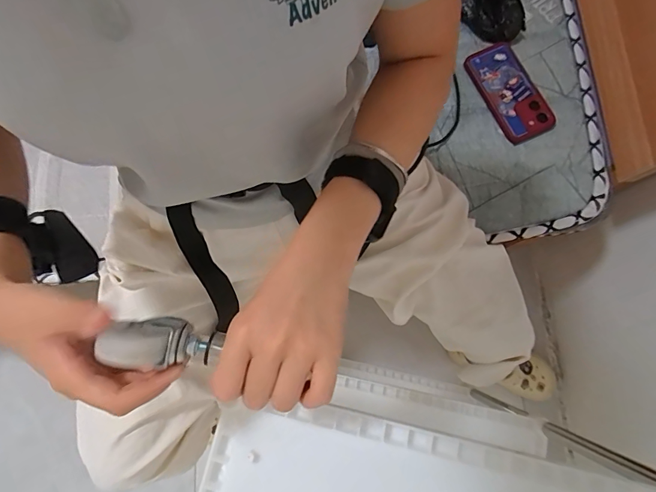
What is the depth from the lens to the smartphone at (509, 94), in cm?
60.5
